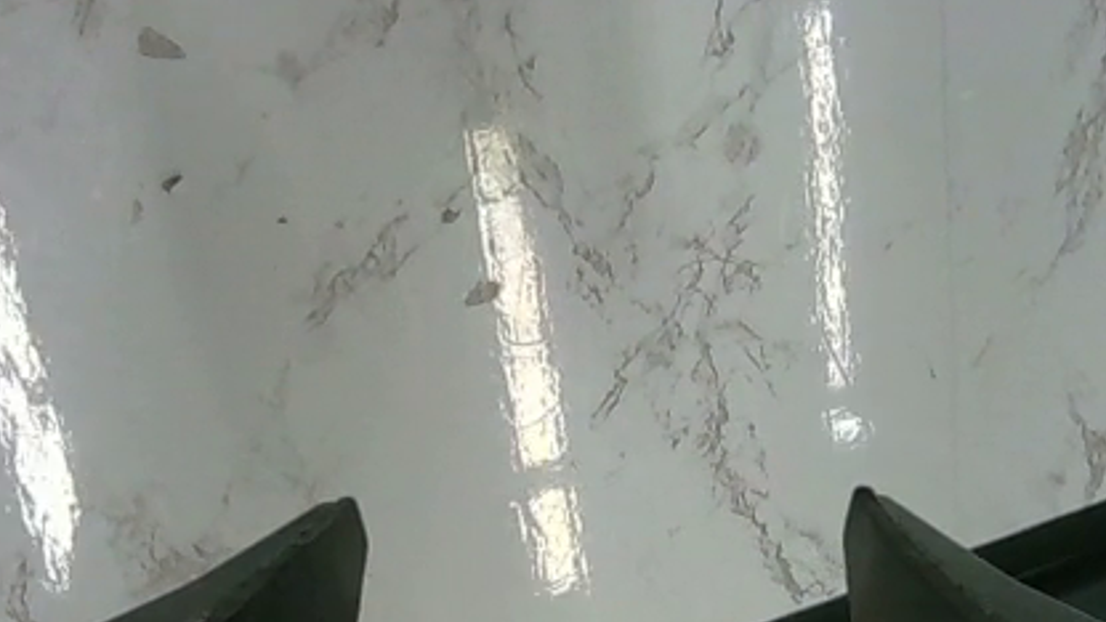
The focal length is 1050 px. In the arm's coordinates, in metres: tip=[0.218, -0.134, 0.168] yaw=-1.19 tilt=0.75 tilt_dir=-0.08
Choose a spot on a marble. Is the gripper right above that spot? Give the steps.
Marble: pixel (586, 160)
Where the gripper would land: (387, 344)
Offset right in the picture ≈ 0.060 m
Offset up in the picture ≈ 0.050 m
Picture right, in the arm's axes = (cos(yaw), sin(yaw)) = (cos(-1.19), sin(-1.19)) = (0.372, -0.928)
Picture up, in the arm's axes = (-sin(yaw), cos(yaw)) = (0.928, 0.372)
Move = offset right × picture right + offset up × picture up = 0.060 × (0.372, -0.928) + 0.050 × (0.928, 0.372) = (0.069, -0.037) m
Target = tip + move = (0.218, -0.134) + (0.069, -0.037) = (0.287, -0.171) m
Length of the move = √(0.069² + (-0.037)²) = 0.078 m
Lined up (within 0.02 m)? 0.078 ≥ 0.02, so no
